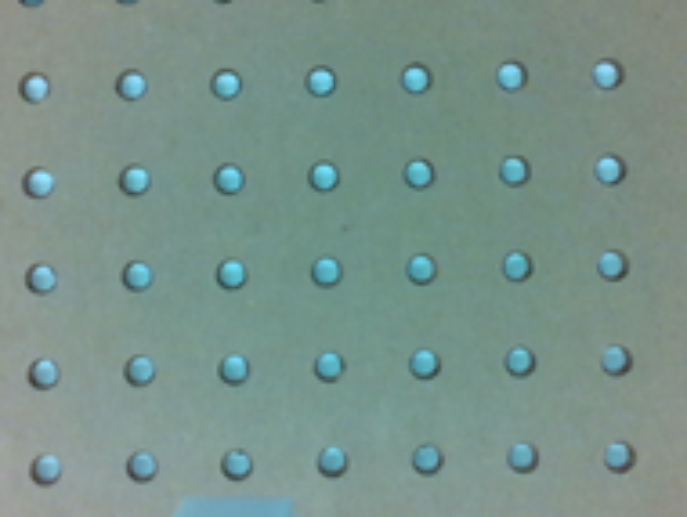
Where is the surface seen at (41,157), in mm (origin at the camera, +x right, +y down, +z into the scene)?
(-78, -26, 288)

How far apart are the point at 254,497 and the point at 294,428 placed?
0.02 meters

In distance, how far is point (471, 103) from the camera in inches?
11.32

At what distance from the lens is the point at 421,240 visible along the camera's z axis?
0.945 feet

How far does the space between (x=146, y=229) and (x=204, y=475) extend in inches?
2.58

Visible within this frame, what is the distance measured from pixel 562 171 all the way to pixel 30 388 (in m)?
0.15

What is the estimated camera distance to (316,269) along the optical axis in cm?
29.0

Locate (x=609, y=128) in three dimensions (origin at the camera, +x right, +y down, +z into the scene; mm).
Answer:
(69, -34, 288)

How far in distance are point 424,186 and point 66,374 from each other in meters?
0.10

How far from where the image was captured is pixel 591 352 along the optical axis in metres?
0.29

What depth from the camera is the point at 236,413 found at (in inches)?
11.37

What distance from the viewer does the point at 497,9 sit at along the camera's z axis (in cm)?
28.7

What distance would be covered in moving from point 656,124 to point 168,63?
12.8 centimetres

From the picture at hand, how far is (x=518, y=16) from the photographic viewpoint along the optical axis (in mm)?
287

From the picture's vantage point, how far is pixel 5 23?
0.946 ft

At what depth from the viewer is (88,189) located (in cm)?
28.8

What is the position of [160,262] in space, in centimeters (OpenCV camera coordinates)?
(-4.7, 0.1, 28.8)

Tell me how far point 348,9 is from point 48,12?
0.255ft
